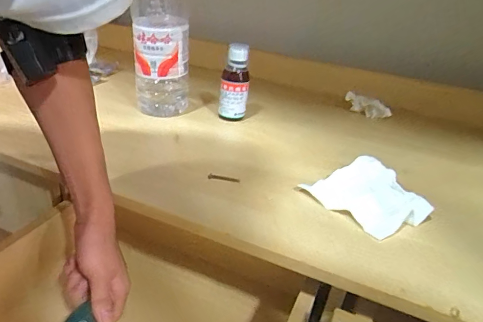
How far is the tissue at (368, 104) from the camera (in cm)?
75.7
